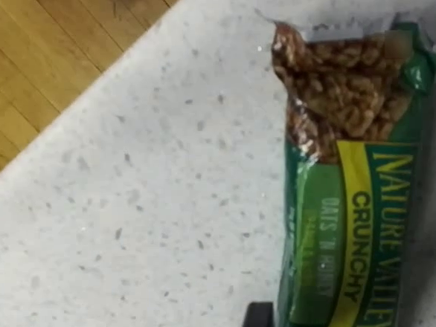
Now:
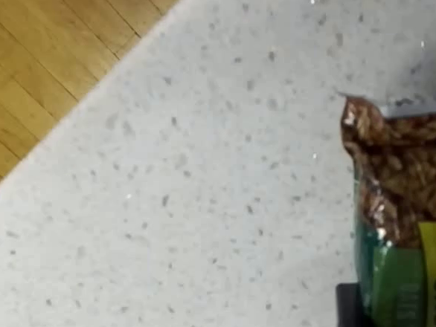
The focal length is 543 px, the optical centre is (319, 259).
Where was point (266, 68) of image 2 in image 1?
[215, 110]
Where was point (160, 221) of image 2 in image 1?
[113, 254]
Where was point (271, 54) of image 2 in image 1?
[220, 97]
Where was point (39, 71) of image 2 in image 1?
[37, 98]
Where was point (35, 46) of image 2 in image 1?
[34, 74]
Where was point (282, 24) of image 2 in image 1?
[231, 69]
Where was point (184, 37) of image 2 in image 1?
[136, 79]
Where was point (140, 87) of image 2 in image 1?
[95, 125]
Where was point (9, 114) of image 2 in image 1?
[6, 139]
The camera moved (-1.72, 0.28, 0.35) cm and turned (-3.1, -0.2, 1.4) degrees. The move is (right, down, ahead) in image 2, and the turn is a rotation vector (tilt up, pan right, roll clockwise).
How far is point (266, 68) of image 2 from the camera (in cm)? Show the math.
In image 1: (215, 110)
Lens distortion: small
With the camera's turn undone = (215, 110) rotated by (3.1, 0.2, -1.4) degrees = (211, 81)
Shift in x = 211 − 266 = -55 px
Pixels from centre = 211 − 319 = -108 px
Depth = (focal length × move right − pixels from centre × move ahead) ÷ shift = (543 × (-1.72) − (-108) × 0.35) ÷ (-55) = (-933.96 − (-37.8)) ÷ (-55) = -896.16 ÷ (-55) = 16.3 cm
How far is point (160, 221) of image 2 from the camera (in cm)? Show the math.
In image 1: (113, 254)
Lens distortion: small
With the camera's turn undone = (113, 254) rotated by (3.1, 0.2, -1.4) degrees = (114, 230)
Shift in x = 114 − 160 = -46 px
Pixels from centre = 114 − 319 = -205 px
Depth = (focal length × move right − pixels from centre × move ahead) ÷ shift = (543 × (-1.72) − (-205) × 0.35) ÷ (-46) = (-933.96 − (-71.75)) ÷ (-46) = -862.21 ÷ (-46) = 18.7 cm
